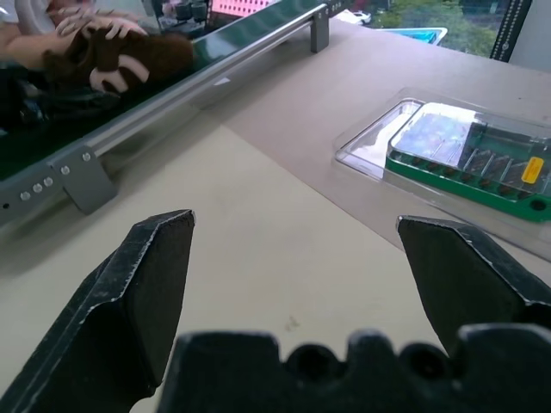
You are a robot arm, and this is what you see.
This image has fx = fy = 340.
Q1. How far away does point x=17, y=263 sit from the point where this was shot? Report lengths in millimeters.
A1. 327 mm.

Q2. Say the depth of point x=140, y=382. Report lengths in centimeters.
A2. 6.6 cm.

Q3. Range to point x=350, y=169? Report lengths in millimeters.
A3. 366 mm.

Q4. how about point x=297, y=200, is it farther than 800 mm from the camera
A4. No.

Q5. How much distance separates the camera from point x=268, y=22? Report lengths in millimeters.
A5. 520 mm.

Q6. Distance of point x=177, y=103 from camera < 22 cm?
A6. No.

